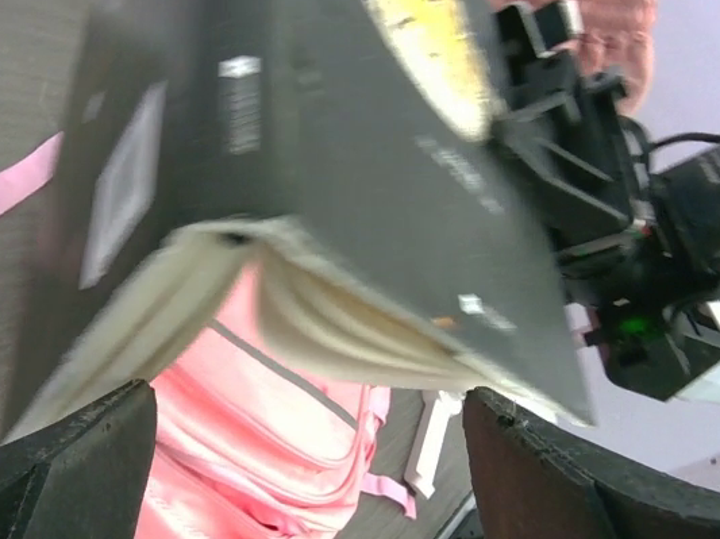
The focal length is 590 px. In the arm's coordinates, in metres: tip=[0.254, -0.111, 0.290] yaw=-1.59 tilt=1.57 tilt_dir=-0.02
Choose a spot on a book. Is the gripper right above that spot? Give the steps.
Book: pixel (312, 166)
Where the gripper would land: (307, 388)
Gap right in the image ~ -0.045 m
Gap up in the image ~ 0.003 m
Image right, in the arm's axes = (cos(yaw), sin(yaw)) = (cos(-1.59), sin(-1.59)) = (-0.019, -1.000)
Image up, in the arm's axes = (-sin(yaw), cos(yaw)) = (1.000, -0.019)
Move = gap right * image right + gap up * image up = -0.045 * (-0.019, -1.000) + 0.003 * (1.000, -0.019) = (0.004, 0.045) m
New position = tip + move = (0.254, -0.111) + (0.004, 0.045) = (0.258, -0.066) m
Length of the move = sqrt(0.004**2 + 0.045**2) = 0.045 m
Lined up (within 0.02 m)? 0.045 >= 0.02, so no
